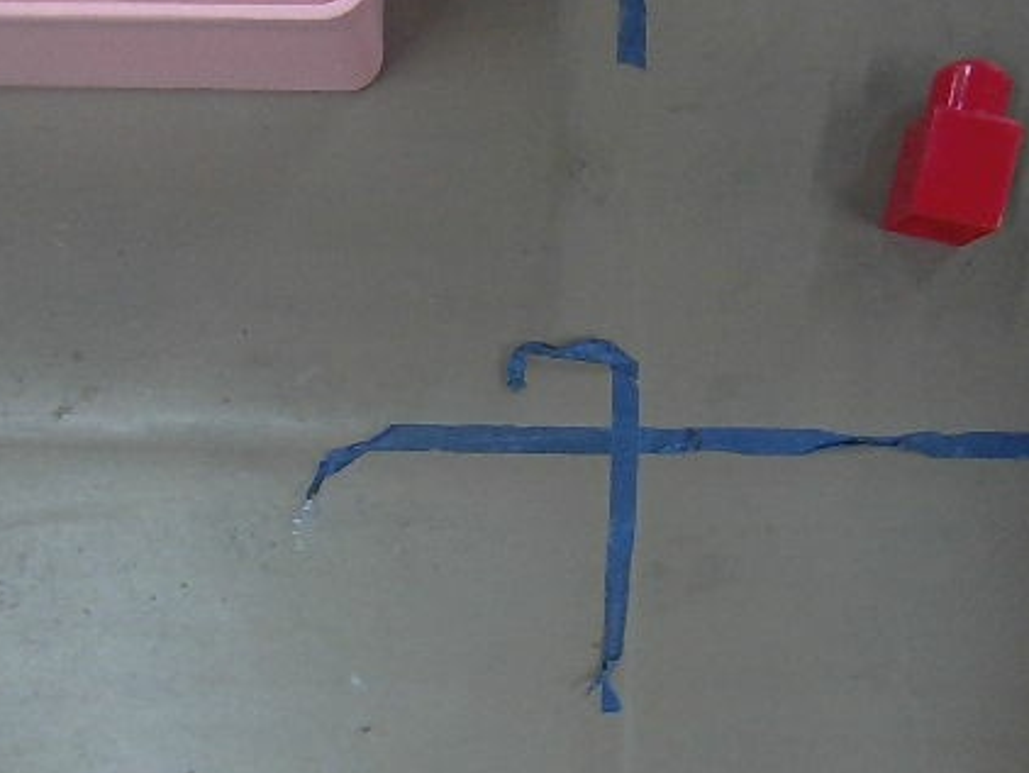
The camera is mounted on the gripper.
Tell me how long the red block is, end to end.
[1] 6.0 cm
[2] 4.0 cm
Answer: 1
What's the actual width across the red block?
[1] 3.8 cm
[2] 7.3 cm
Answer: 1
